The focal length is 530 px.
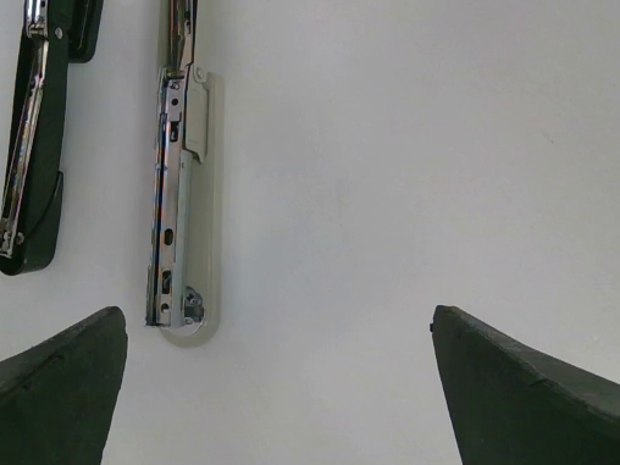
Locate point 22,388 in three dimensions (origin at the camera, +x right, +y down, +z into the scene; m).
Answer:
(-0.049, 0.027, 0.086)

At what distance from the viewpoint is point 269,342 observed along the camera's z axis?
28.1 centimetres

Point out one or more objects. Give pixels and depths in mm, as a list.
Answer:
- stapler [180, 193]: 271 mm

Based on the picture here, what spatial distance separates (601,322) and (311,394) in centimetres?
14.2

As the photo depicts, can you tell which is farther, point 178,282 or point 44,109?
point 44,109

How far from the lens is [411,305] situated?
0.864ft

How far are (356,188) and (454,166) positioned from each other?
49 mm

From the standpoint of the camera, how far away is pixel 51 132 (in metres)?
0.308

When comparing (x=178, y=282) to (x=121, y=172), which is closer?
(x=178, y=282)

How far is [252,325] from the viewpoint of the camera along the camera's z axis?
0.934ft

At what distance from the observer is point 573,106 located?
25.1 cm

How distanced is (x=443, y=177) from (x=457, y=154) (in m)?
0.013

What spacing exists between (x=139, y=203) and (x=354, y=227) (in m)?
0.129

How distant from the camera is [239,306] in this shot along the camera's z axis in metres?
0.287

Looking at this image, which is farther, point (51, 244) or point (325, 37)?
point (51, 244)

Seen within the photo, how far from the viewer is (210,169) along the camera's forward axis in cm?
29.3

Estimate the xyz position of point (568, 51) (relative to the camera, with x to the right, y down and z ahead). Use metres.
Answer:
(0.119, -0.084, 0.253)

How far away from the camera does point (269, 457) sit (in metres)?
0.277
